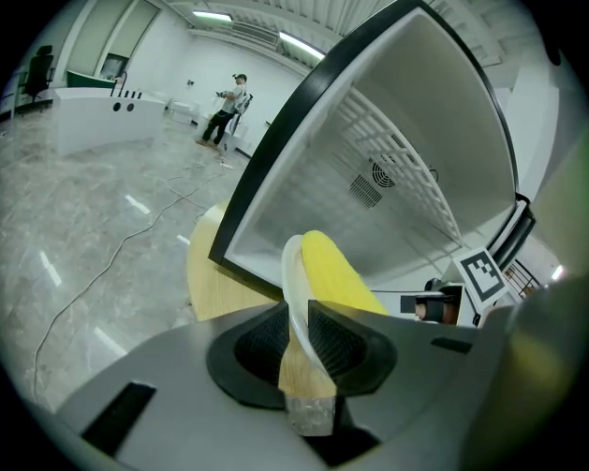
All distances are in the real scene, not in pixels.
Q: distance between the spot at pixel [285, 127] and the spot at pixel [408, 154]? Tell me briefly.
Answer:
About 16.0 centimeters apart.
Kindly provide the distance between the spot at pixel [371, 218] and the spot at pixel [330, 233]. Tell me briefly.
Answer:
Looks like 12.1 centimeters.
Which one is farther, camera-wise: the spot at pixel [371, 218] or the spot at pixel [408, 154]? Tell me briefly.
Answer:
Looks like the spot at pixel [371, 218].
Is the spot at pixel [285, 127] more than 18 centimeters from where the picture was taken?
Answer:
Nope.
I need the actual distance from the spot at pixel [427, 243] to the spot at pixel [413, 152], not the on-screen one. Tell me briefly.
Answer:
Close to 26.3 centimeters.
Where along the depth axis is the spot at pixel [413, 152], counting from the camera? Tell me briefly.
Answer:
12.9 centimeters from the camera.
